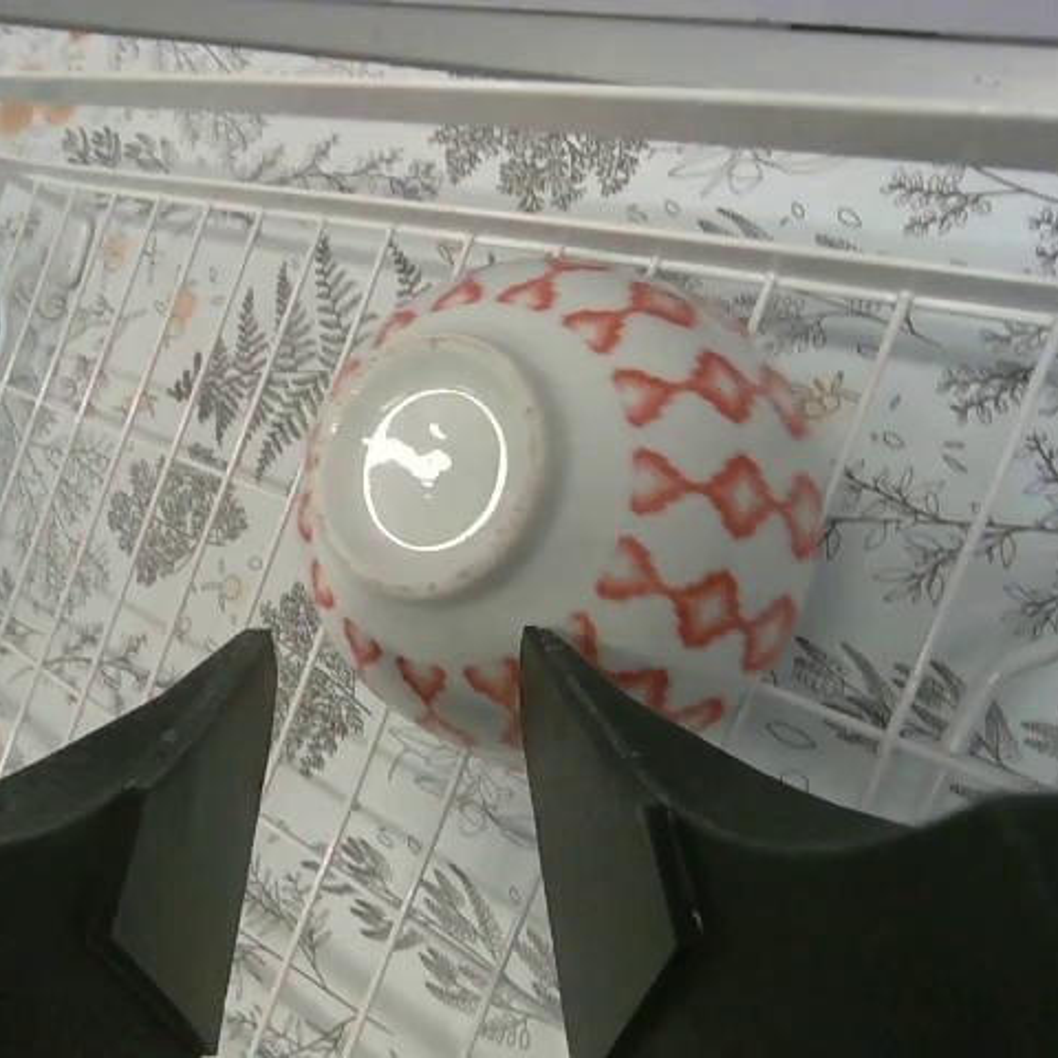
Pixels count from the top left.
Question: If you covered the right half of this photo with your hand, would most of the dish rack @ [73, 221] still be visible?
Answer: yes

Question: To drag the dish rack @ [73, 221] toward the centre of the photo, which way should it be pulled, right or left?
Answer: right

